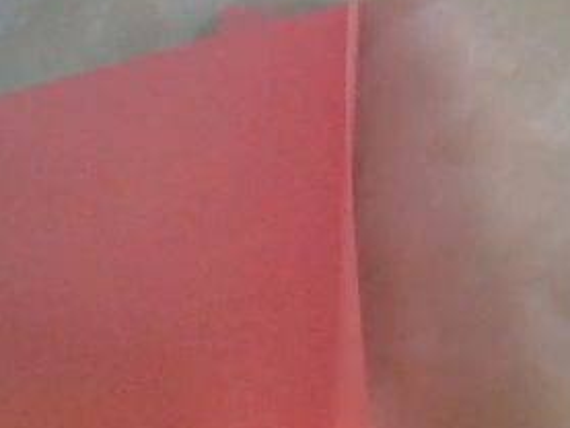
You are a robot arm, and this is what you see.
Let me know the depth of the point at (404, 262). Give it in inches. 4.2 inches or so.
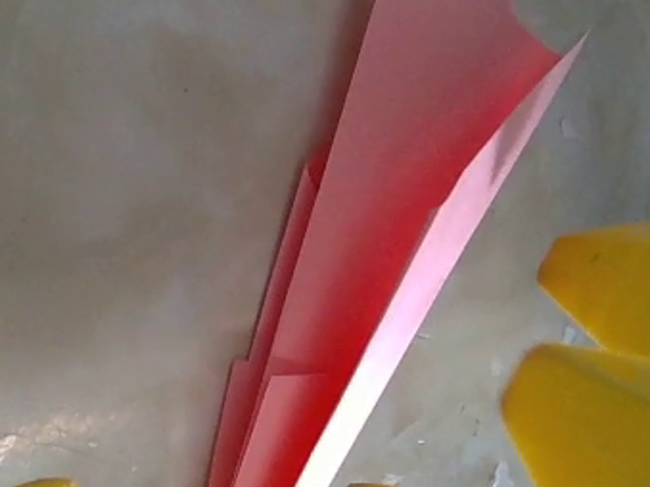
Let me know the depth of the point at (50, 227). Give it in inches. 4.8 inches or so.
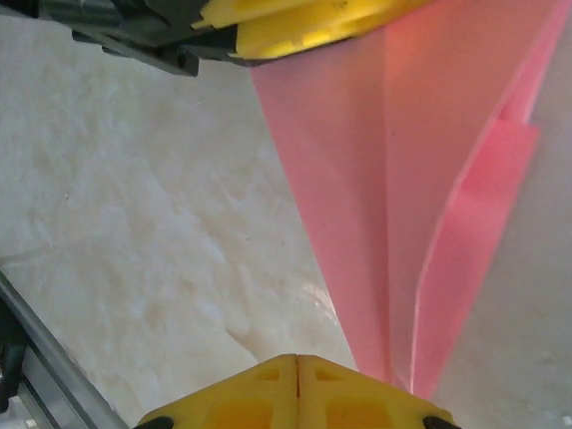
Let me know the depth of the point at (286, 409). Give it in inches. 2.5 inches or so.
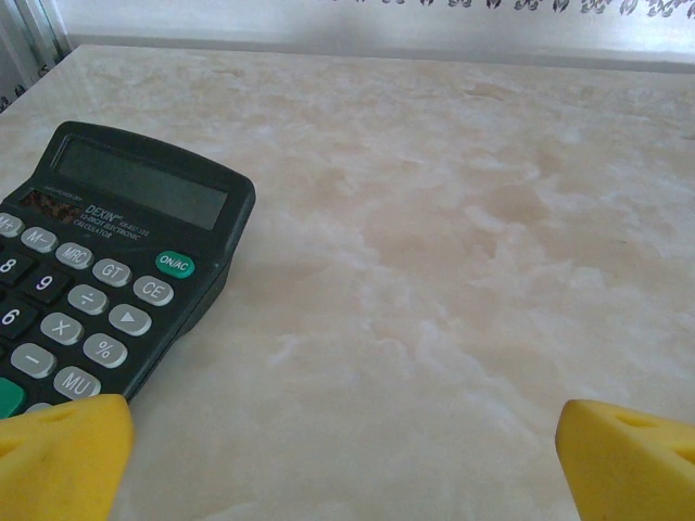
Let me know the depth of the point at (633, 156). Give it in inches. 11.4 inches or so.
